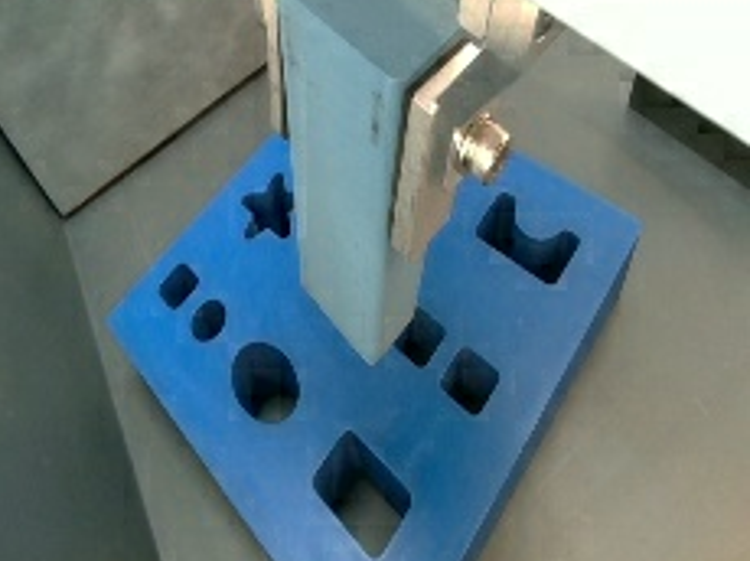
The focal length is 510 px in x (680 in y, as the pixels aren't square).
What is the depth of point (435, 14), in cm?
12.6
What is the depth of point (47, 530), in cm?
24.2
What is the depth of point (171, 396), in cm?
28.8
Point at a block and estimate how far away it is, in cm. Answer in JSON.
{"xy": [373, 490], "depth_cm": 28.9}
